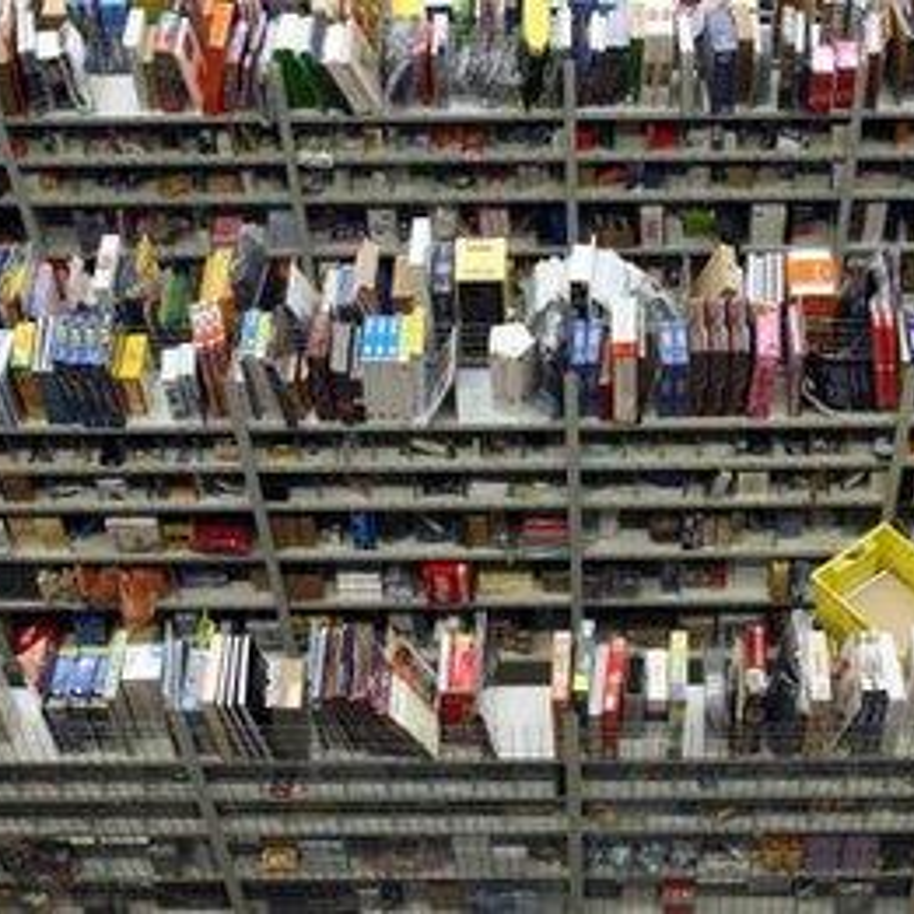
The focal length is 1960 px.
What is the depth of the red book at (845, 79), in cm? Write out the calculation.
Endpoints: (848, 40), (845, 109)
Actual span ≈ 31.3 cm
Span in the image = √((848 - 845)² + (109 - 40)²) = 69 px
Distance = focal length × actual span / span in the image = 1960 × 31.3 / 69 = 889.1 cm
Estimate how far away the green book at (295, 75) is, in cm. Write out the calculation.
Endpoints: (286, 49), (306, 109)
Actual span ≈ 28.6 cm
Span in the image = √((306 - 286)² + (109 - 49)²) = 63 px
Distance = focal length × actual span / span in the image = 1960 × 28.6 / 63 = 889.8 cm
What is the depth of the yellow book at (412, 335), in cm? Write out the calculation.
Endpoints: (413, 312), (414, 357)
Actual span ≈ 17.5 cm
Span in the image = √((414 - 413)² + (357 - 312)²) = 45 px
Distance = focal length × actual span / span in the image = 1960 × 17.5 / 45 = 762.2 cm
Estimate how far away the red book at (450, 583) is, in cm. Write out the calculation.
Endpoints: (420, 579), (474, 579)
Actual span ≈ 22.8 cm
Span in the image = 474 - 420 = 54 px
Distance = focal length × actual span / span in the image = 1960 × 22.8 / 54 = 827.6 cm
